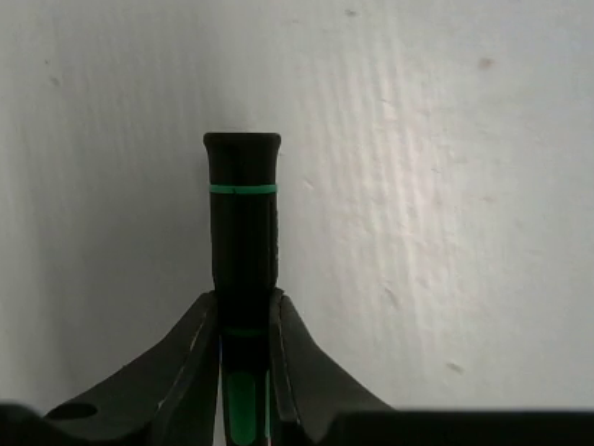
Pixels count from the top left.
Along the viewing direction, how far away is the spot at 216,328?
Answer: about 12.4 cm
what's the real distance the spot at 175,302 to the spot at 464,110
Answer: about 10.5 cm
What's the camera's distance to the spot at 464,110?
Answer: about 16.9 cm
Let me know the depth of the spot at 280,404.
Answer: about 7.8 cm
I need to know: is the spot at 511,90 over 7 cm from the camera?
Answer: yep
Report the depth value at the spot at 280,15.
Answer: about 16.6 cm
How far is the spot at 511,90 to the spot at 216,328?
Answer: about 11.1 cm
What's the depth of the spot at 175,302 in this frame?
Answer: about 17.4 cm
